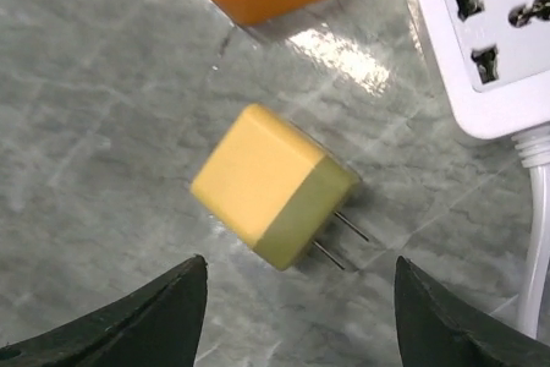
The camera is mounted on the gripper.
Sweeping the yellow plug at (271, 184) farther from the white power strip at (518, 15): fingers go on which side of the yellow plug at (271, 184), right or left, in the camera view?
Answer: Right.
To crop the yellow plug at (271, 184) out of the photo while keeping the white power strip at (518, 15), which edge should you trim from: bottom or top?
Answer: Bottom.
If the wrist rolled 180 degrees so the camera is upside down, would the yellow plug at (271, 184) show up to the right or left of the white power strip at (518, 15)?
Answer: Right.
